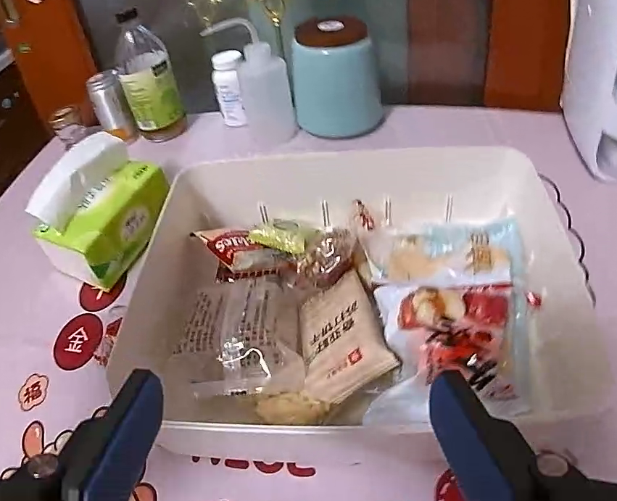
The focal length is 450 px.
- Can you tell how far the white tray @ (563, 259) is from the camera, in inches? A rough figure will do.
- I'd say 11 in.
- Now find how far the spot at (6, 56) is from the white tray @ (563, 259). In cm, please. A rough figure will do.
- Somewhere around 174 cm.
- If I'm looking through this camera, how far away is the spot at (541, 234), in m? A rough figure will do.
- The spot at (541, 234) sits about 0.31 m away.
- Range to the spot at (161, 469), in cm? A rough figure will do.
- That's 28 cm.
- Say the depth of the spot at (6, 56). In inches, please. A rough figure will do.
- It's roughly 48 in from the lens.
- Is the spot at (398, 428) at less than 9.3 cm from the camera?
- No
